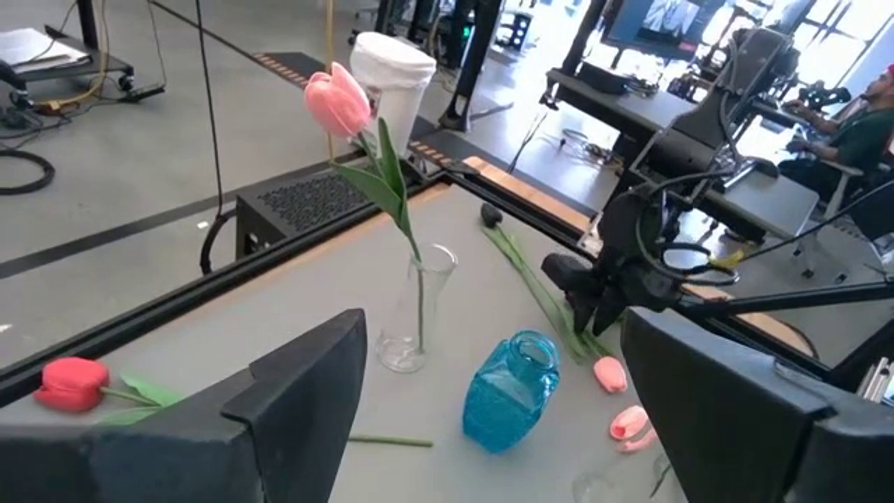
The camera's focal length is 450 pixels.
<question>If this image had been mistakenly mirrored left-to-right, on which side of the pink tulip near x=337, y=99 would the red tulip near x=76, y=376 appear, left or right?</question>
<answer>right</answer>
<question>If the picture loses rows of pixels from its top, does the pink tulip near x=337, y=99 outlast the green leaf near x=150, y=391?</question>
<answer>no</answer>
<question>If the blue vase and the pink tulip near x=337, y=99 exchange spots in this image, where does the pink tulip near x=337, y=99 sit relative to the blue vase, right or left?</question>
<answer>right</answer>
<question>Which of the pink tulip near x=337, y=99 or the red tulip near x=76, y=376 would a wiper moving downward from the image's top border reach sooner?</question>
<answer>the pink tulip</answer>
<question>If you sort the blue vase and the green leaf by x ascending, which is at index 0, the blue vase or the green leaf?</question>
<answer>the green leaf</answer>
<question>Placing a thin print of this photo face up on a lightbox and looking down, which side would the red tulip near x=76, y=376 appear on: left or right?</question>
<answer>left</answer>
